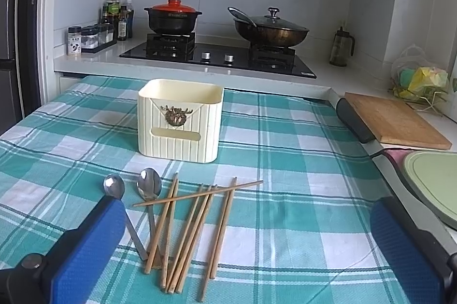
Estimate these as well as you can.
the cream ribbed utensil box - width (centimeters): 15.8
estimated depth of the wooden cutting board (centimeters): 70.8
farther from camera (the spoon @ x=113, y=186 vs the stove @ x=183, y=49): stove
